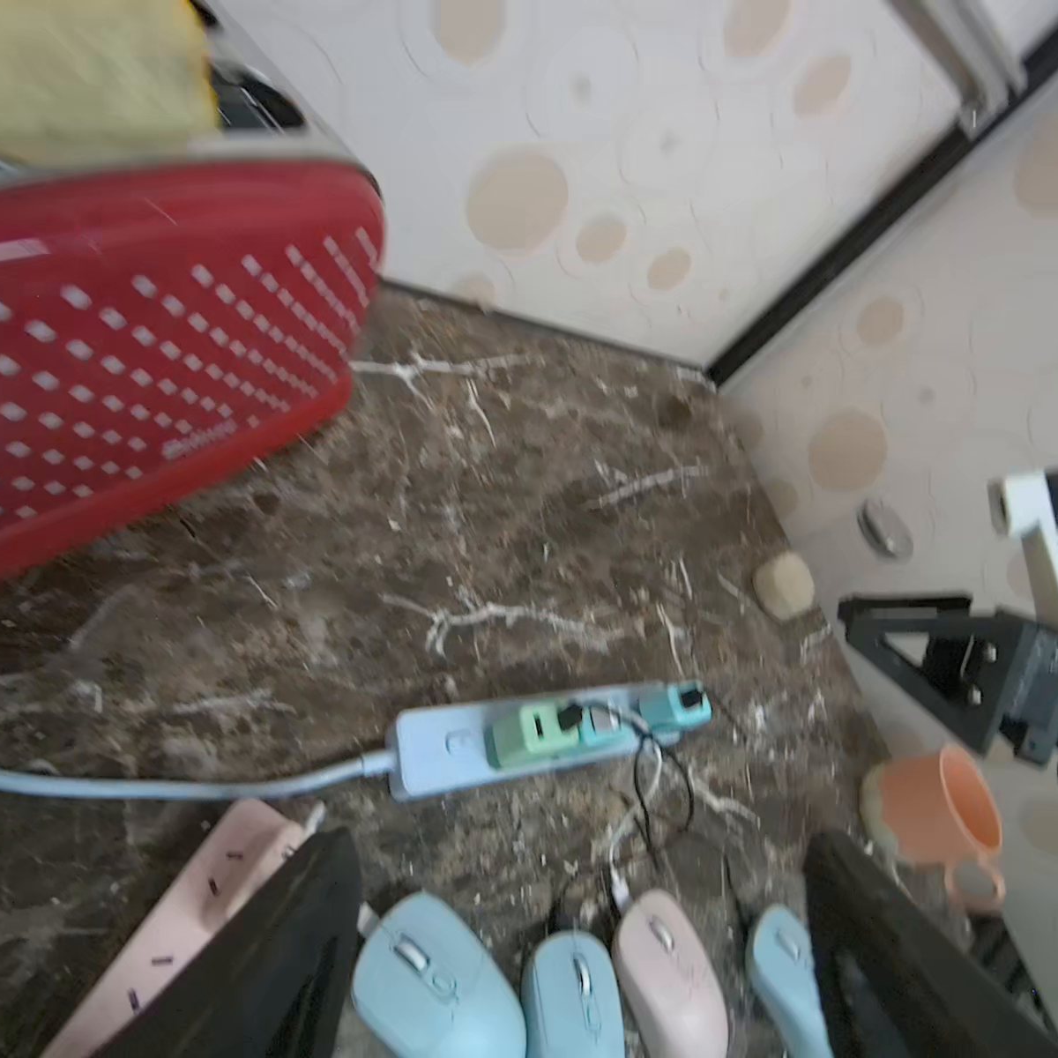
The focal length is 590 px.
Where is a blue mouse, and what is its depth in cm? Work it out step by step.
Position in the image: (573, 1004)
Opposite edges: (524, 1002), (618, 992)
Span in the image = sqrt((618 - 524)^2 + (1002 - 992)^2) = 95 px
Physical span ≈ 5.6 cm
Distance = focal length * physical span / span in the image = 590 * 5.6 / 95 = 34.8 cm
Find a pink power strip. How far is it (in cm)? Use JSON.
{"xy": [256, 835], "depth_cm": 28.5}
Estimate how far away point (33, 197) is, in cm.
19.4
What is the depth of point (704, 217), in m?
0.680
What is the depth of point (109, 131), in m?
0.229
